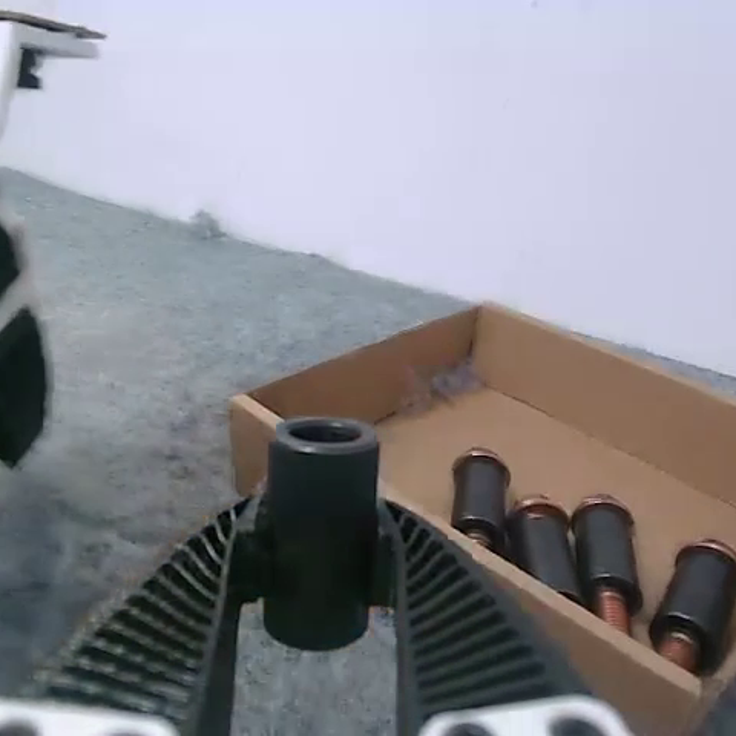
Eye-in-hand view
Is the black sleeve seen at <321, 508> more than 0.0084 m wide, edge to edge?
yes
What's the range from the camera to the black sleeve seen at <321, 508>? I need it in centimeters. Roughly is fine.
Roughly 11 cm from the viewpoint.
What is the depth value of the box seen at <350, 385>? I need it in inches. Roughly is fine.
It's about 12 in away.
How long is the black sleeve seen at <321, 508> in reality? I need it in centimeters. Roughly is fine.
4 cm end to end.
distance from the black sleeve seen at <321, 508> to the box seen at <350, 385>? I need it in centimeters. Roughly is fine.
They're about 20 cm apart.
